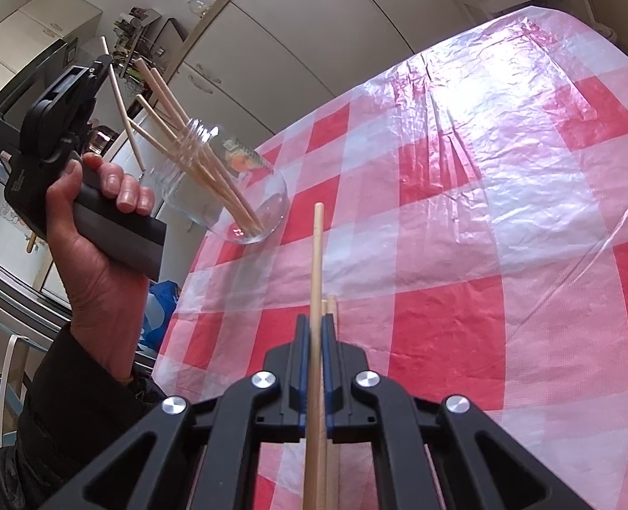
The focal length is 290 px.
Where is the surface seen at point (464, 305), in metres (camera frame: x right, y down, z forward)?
(0.066, 0.022, 0.111)

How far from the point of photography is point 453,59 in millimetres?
193

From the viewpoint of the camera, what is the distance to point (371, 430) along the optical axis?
67 millimetres

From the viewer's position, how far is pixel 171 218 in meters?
1.228

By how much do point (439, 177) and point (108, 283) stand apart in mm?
229

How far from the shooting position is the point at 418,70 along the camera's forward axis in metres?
0.223

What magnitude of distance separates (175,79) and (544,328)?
1449mm

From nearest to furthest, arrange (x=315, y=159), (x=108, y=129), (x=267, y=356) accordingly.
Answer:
(x=267, y=356), (x=315, y=159), (x=108, y=129)

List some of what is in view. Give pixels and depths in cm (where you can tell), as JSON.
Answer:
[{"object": "glass jar", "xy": [219, 188]}, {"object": "checked table", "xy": [500, 268], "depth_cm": 10.6}]

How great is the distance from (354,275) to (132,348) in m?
0.185

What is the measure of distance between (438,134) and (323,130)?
0.155 m

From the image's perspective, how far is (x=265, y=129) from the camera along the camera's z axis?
4.102 ft

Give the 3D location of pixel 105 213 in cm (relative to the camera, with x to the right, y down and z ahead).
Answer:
(-14.6, -2.9, 16.1)

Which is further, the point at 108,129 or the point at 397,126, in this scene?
the point at 108,129

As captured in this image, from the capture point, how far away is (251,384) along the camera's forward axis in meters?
0.077

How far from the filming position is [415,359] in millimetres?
116

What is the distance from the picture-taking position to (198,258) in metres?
0.361

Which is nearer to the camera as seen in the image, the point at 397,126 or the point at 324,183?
the point at 397,126
